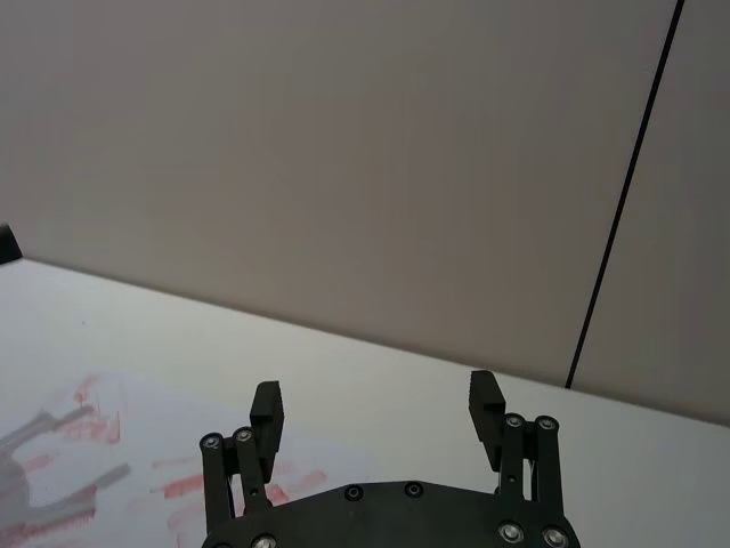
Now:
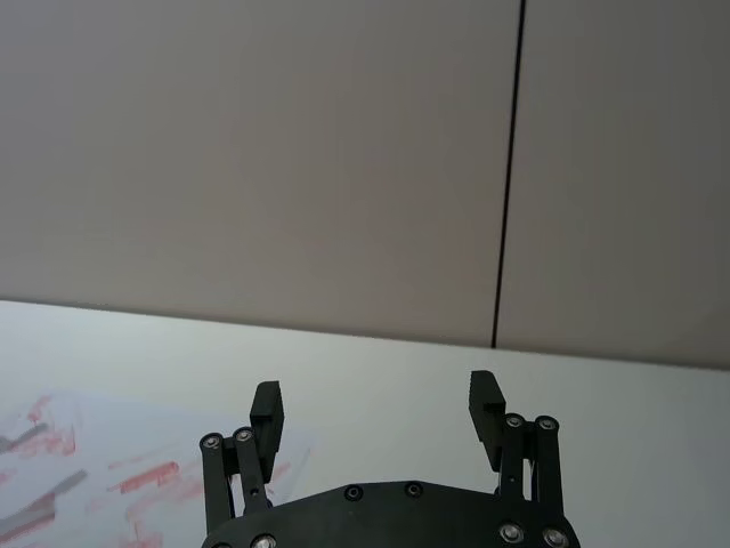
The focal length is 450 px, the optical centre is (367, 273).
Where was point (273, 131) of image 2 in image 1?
[361, 124]
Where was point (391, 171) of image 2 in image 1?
[484, 182]
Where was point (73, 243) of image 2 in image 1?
[133, 217]
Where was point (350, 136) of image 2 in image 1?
[445, 138]
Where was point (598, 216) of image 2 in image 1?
[717, 258]
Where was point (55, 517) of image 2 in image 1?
[94, 514]
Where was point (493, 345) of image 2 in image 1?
[567, 385]
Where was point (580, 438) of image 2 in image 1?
[673, 510]
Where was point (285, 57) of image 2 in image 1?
[389, 45]
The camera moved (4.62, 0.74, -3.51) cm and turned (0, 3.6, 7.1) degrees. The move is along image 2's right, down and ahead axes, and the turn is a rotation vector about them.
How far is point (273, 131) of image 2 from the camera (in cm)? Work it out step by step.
Match in image 1: (361, 124)
Lens distortion: small
Without the rotation = (361, 124) rotated by (0, -3.6, -7.1) degrees = (314, 127)
Shift in x = 314 - 273 = 41 px
Pixels from centre = 314 - 367 = -53 px
Depth = (focal length * move right - pixels from centre * move ahead) / shift = (450 * 4.62 - (-53) * (-3.51)) / 41 = (2079 - 186.03) / 41 = 1892.97 / 41 = 46.2 cm
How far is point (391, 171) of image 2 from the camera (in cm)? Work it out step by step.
Match in image 1: (484, 182)
Lens distortion: small
Without the rotation = (484, 182) rotated by (0, -3.6, -7.1) degrees = (442, 171)
Shift in x = 442 - 391 = 51 px
Pixels from centre = 442 - 367 = 75 px
Depth = (focal length * move right - pixels from centre * move ahead) / shift = (450 * 4.62 - 75 * (-3.51)) / 51 = (2079 - (-263.25)) / 51 = 2342.25 / 51 = 45.9 cm
